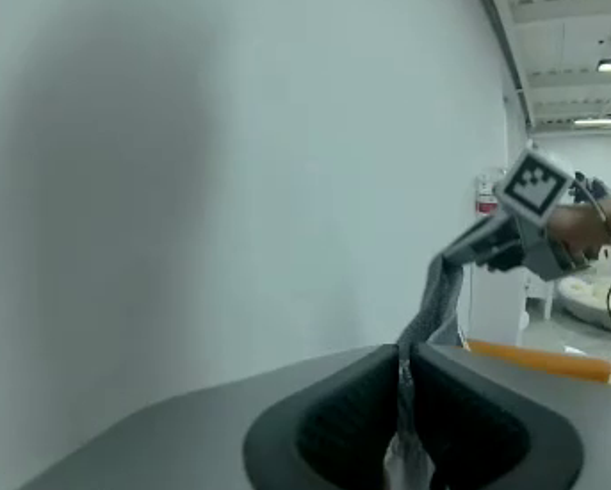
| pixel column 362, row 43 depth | 53.7 centimeters. |
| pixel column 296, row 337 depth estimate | 50.5 centimeters. |
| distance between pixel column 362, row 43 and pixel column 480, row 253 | 56.8 centimeters. |
